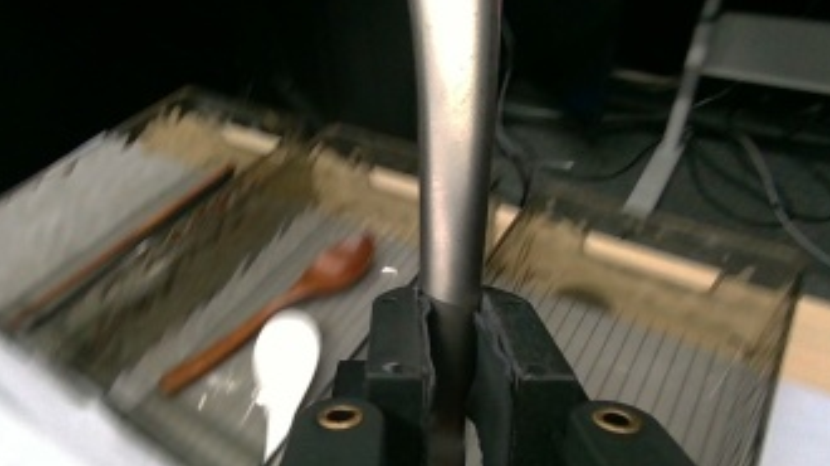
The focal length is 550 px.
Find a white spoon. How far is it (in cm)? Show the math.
Location: (290, 336)
Edges: (257, 386), (308, 386)
Size in the image = 308 - 257 = 51 px
True size ≈ 3.2 cm
Depth = focal length × true size / size in the image = 550 × 3.2 / 51 = 34.5 cm
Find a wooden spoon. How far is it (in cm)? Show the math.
Location: (338, 268)
Edges: (167, 373), (373, 246)
Size in the image = √((373 - 167)² + (373 - 246)²) = 242 px
True size ≈ 17.0 cm
Depth = focal length × true size / size in the image = 550 × 17.0 / 242 = 38.6 cm
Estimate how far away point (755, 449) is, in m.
0.226
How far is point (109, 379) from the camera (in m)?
0.372
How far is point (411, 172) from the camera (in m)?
0.417
